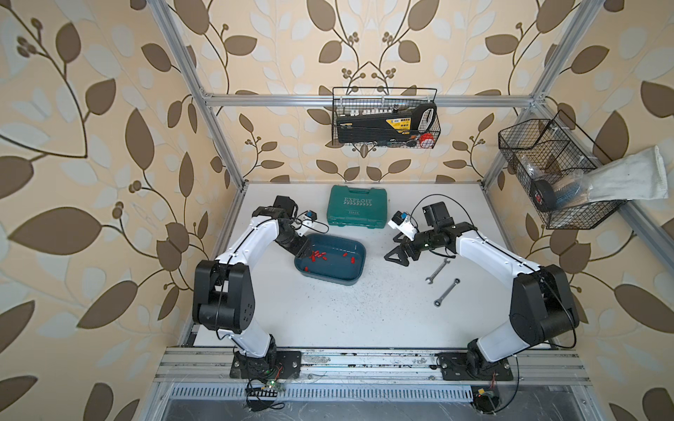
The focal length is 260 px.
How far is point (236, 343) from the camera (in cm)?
56.2
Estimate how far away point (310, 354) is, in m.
0.78
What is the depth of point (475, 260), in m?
0.59
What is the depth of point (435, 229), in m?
0.71
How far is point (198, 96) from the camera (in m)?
0.91
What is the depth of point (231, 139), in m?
1.09
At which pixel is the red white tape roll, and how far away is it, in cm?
(427, 139), 88.0 cm
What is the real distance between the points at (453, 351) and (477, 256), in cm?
38.1
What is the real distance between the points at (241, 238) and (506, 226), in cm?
108.4
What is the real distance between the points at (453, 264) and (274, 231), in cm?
68.1
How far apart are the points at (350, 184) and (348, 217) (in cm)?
26.4
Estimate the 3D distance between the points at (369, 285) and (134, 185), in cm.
75.1
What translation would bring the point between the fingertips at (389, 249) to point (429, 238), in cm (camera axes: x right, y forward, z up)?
9.6, -11.0, 5.0
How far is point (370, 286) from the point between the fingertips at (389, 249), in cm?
15.9
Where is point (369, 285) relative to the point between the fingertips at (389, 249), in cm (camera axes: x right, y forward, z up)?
-6.4, 5.7, -13.4
